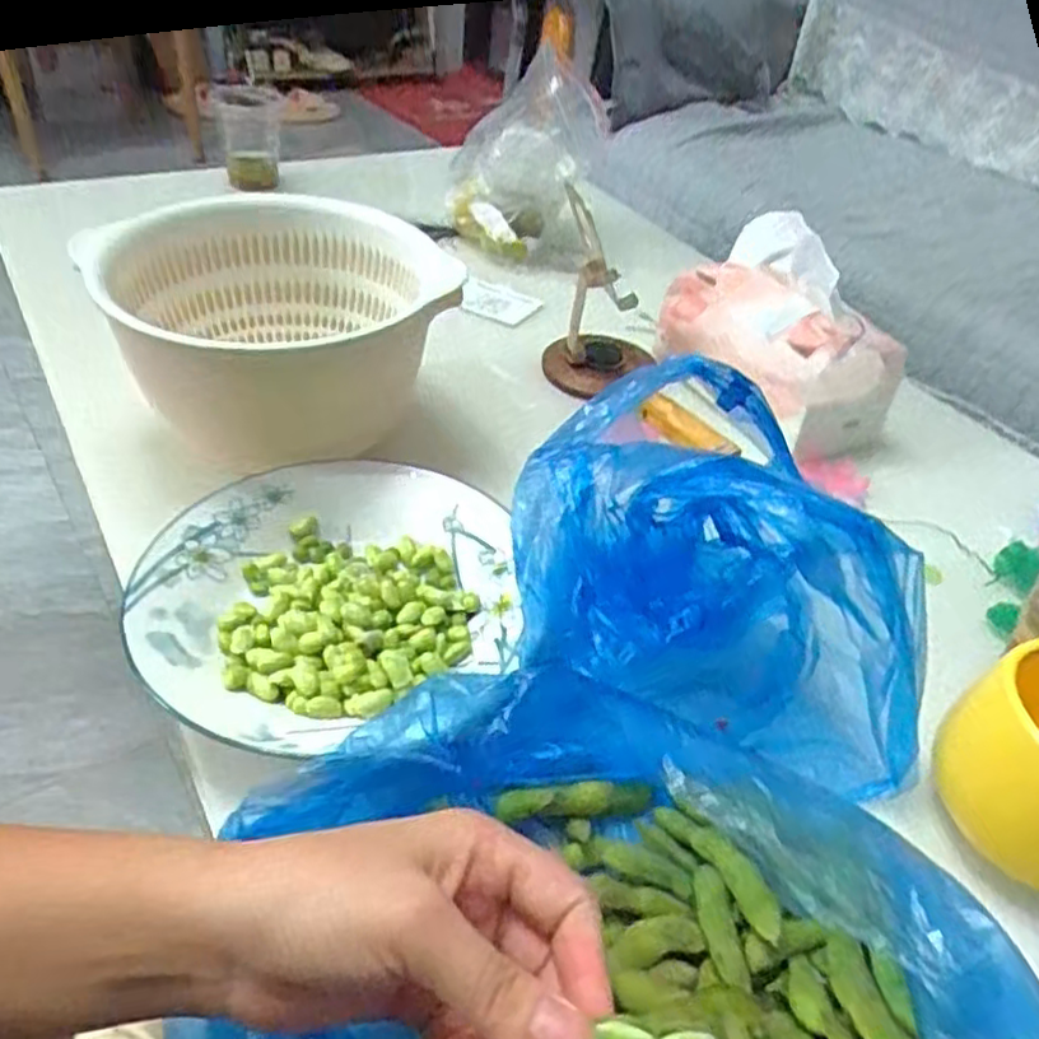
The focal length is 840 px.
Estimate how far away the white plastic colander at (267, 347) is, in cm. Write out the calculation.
Endpoints: (75, 268), (466, 268)
Actual size ~ 24.7 cm
Apparent size = 466 - 75 = 391 px
Depth = focal length * actual size / apparent size = 840 * 24.7 / 391 = 53.1 cm
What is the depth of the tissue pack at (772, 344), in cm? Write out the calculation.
Endpoints: (715, 264), (857, 451)
Actual size ~ 16.5 cm
Apparent size = sqrt((857 - 715)**2 + (451 - 264)**2) = 235 px
Depth = focal length * actual size / apparent size = 840 * 16.5 / 235 = 59.0 cm
